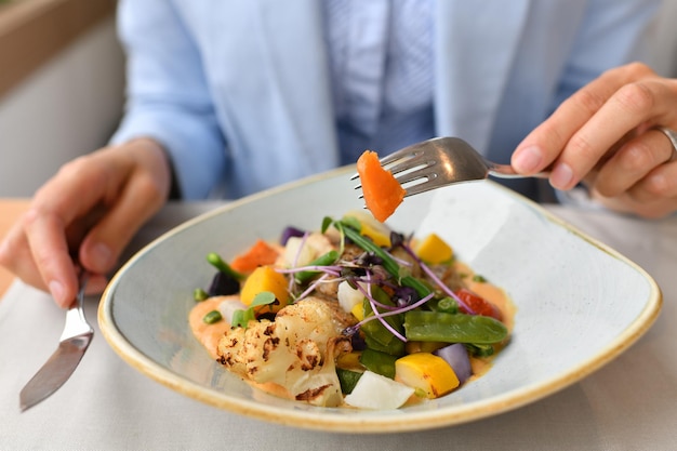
camera depth of the cauliflower floret at (290, 352) - 41 cm.
true distance the cauliflower floret at (290, 352) to the knife at (62, 355) - 13 cm.
the metal fork at (442, 166)–the diced carrot at (379, 186) distance - 4 cm.
distance between the spot at pixel (282, 385) and the spot at pixel (200, 342) - 6 cm.
the metal fork camera range - 48 cm.
depth of the spot at pixel (282, 385) - 42 cm.
distance from camera to the diced carrot at (379, 186) - 46 cm.
the spot at pixel (55, 272) depth value - 52 cm.
